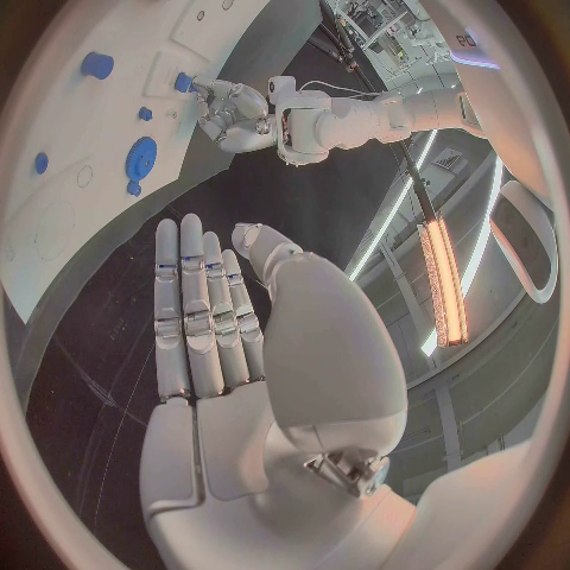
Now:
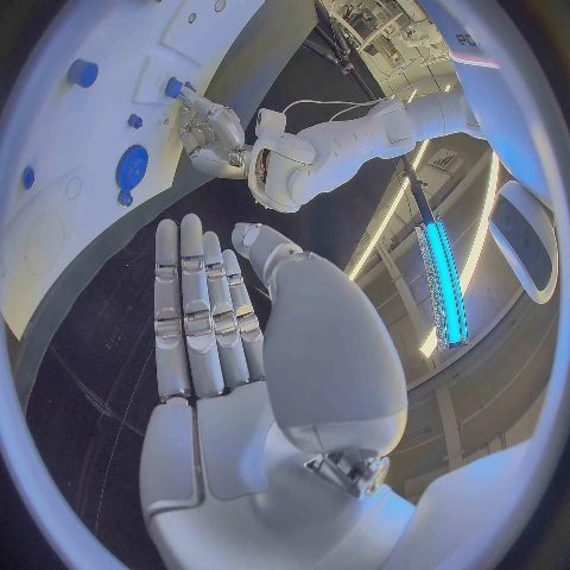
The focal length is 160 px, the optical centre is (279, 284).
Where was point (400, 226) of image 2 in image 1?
[403, 224]
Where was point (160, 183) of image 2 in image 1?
[168, 175]
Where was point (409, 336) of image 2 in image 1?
[410, 335]
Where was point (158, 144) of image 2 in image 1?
[167, 136]
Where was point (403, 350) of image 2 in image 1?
[404, 349]
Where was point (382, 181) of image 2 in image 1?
[386, 179]
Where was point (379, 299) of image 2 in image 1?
[381, 298]
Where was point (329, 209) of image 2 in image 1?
[332, 206]
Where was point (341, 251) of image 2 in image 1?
[343, 248]
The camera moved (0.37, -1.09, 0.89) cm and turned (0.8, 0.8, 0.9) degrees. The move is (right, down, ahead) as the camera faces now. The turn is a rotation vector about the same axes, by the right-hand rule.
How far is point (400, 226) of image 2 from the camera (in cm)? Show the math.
Match in image 1: (403, 224)
Lens distortion: too large to triangulate
Estimated depth ≈ 234.7 cm
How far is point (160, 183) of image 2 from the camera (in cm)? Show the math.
Match in image 1: (168, 175)
Lens distortion: too large to triangulate
Estimated depth ≈ 27.3 cm
